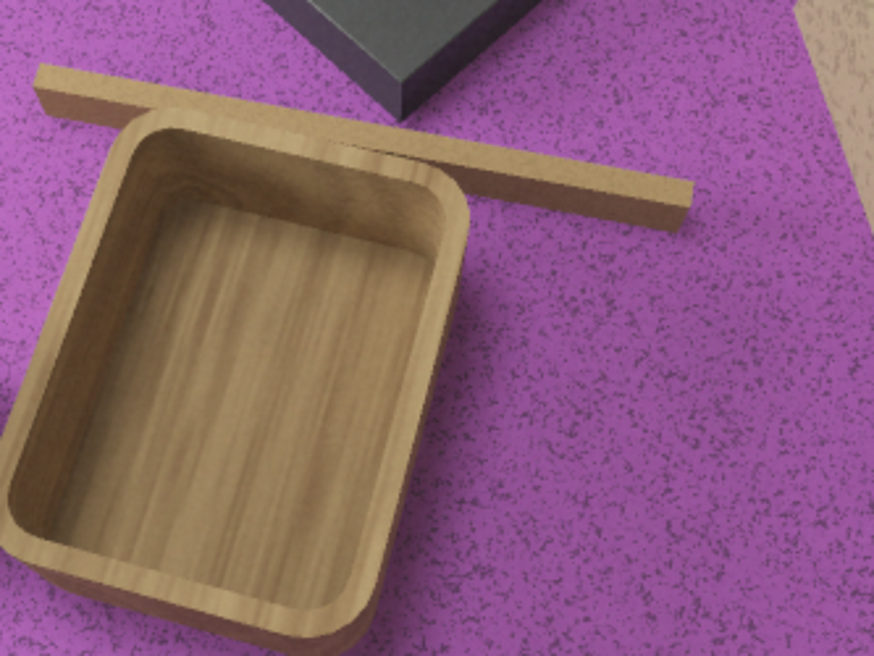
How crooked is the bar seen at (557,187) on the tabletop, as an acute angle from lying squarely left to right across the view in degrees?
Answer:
11
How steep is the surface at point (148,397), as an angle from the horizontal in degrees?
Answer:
0
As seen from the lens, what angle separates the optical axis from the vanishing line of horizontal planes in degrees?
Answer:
69
